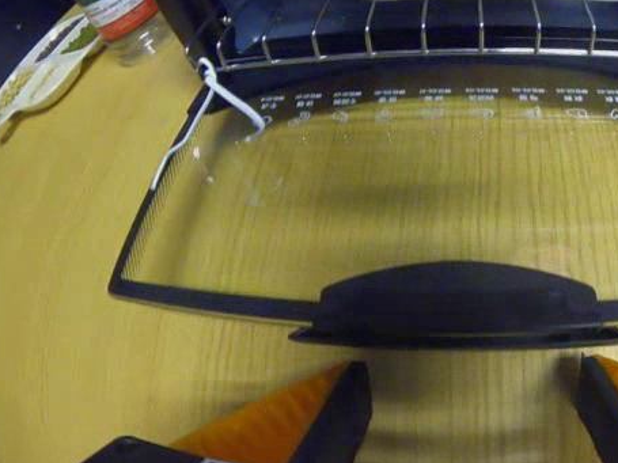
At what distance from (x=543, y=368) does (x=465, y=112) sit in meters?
0.146

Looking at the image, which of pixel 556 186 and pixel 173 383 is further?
pixel 173 383

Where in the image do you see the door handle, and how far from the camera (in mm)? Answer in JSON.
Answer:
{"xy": [452, 303], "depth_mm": 166}

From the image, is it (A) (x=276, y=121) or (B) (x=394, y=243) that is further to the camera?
(A) (x=276, y=121)

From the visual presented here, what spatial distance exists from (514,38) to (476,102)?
45 mm

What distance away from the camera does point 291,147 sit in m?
0.237

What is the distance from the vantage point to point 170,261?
0.235 metres

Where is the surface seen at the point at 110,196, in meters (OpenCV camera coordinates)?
(-0.137, -0.022, 0.279)

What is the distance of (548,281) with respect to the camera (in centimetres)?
15.8

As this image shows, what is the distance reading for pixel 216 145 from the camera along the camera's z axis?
0.849ft

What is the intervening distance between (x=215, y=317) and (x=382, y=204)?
0.102 m

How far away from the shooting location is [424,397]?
0.161m

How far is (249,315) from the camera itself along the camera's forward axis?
0.201 metres

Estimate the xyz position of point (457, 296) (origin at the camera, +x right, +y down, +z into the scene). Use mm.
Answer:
(57, 30, 167)

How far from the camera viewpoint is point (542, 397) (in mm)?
143

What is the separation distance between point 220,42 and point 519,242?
0.189 meters

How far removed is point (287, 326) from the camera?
0.195 meters

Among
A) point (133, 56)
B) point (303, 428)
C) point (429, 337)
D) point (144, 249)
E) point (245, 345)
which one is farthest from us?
point (133, 56)
